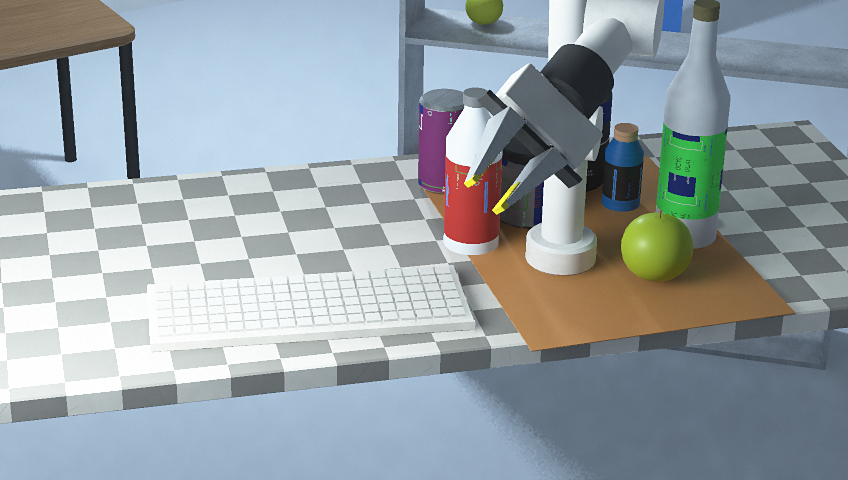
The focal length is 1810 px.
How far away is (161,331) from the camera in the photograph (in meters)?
1.970

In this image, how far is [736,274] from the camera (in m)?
2.138

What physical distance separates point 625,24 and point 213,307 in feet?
1.902

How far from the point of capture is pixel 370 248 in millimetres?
2183

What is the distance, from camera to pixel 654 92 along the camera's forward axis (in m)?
4.712

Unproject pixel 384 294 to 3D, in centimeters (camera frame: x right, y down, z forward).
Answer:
(-4.5, 6.2, 205.2)

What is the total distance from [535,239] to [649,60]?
4.141 feet

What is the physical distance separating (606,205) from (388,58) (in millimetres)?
2660

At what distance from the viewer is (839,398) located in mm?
3430

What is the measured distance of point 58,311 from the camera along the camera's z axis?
2.038m

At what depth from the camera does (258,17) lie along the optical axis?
202.33 inches

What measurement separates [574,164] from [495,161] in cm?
42.7

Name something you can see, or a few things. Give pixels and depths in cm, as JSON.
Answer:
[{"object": "bottle", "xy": [477, 201], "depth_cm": 213.6}]

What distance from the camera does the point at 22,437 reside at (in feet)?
10.726

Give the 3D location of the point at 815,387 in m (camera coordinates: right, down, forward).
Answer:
(0.750, 0.282, 3.463)

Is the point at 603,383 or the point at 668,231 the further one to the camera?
the point at 603,383

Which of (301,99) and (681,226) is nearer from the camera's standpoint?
(681,226)

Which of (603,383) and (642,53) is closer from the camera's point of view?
(642,53)
